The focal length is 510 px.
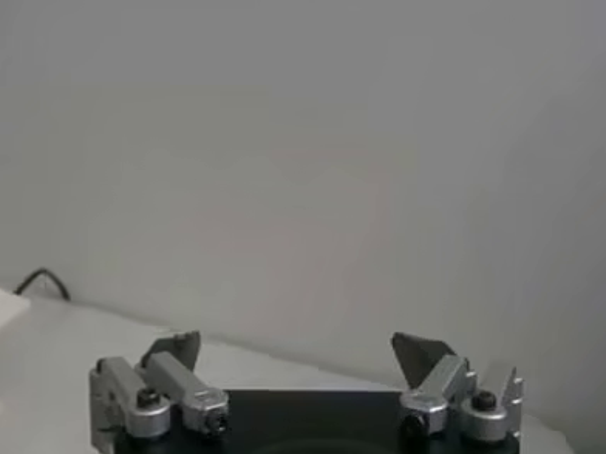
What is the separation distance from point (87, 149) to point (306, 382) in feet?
1.18

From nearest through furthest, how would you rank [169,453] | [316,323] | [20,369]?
[169,453] → [20,369] → [316,323]

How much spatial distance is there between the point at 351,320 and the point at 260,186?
0.18m

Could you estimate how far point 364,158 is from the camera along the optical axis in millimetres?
512

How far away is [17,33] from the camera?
527 mm

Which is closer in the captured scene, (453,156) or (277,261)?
(453,156)

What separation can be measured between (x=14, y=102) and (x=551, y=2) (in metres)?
0.56

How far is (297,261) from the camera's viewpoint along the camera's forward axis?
0.56 m

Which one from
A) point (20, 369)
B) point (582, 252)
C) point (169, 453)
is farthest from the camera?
point (582, 252)

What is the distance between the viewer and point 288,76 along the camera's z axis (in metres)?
0.49

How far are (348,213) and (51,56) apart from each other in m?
0.36

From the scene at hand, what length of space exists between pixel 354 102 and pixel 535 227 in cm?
21.5

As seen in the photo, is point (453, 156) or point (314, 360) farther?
point (314, 360)

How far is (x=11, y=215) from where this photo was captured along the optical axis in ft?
2.00

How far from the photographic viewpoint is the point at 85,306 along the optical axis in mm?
577

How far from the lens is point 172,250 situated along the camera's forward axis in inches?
23.08

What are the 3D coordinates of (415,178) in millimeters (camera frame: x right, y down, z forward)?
(111, -49, 511)

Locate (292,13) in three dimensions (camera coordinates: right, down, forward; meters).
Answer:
(-0.010, -0.200, 0.470)

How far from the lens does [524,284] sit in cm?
52.7

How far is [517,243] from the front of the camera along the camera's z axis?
51.4cm

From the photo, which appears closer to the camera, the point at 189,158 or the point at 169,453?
the point at 169,453

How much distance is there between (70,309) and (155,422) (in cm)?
47.9

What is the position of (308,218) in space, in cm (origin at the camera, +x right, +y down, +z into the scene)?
(0.5, -0.9, 54.5)
